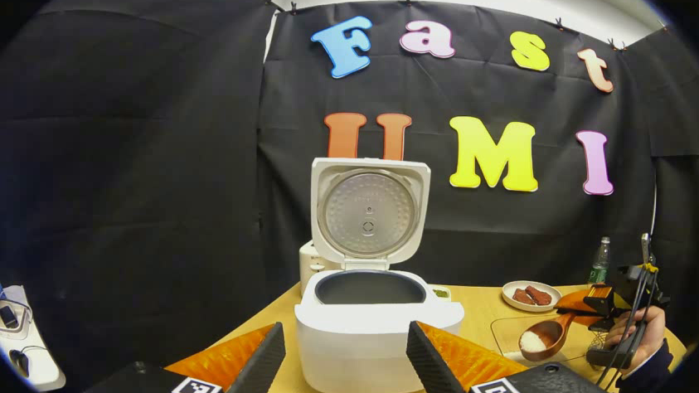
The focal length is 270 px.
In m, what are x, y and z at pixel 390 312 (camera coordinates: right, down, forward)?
(0.048, 0.157, 0.287)

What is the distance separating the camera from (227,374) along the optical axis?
7.5 cm

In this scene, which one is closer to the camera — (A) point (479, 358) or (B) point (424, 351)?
(A) point (479, 358)

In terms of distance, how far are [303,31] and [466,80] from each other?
2.411 feet

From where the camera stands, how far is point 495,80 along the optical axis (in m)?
0.834

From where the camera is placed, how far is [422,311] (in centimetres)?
28.6

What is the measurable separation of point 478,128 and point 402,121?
0.280 m

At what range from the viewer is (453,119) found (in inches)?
34.23

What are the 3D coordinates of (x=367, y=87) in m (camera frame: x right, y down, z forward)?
(0.066, -0.470, 0.923)

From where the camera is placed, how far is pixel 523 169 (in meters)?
0.809

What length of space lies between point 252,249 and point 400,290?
61.9 centimetres

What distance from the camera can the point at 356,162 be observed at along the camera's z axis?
48.5 cm

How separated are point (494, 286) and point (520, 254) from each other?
16.4 cm

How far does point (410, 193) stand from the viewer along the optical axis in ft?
1.683

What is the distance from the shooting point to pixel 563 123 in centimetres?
75.7

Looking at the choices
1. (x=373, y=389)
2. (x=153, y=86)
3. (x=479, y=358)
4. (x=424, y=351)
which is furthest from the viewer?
(x=153, y=86)

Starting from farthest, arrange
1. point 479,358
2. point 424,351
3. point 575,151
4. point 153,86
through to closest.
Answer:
point 575,151 → point 153,86 → point 424,351 → point 479,358

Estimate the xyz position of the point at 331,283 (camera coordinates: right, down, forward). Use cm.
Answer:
(-3.6, 18.6, 47.8)

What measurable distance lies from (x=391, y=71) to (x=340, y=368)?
1035 millimetres

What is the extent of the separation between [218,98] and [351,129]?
1.632 feet

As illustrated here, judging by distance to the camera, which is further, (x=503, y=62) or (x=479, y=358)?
(x=503, y=62)

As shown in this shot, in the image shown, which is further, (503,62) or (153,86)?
(503,62)

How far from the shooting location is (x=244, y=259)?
874 mm
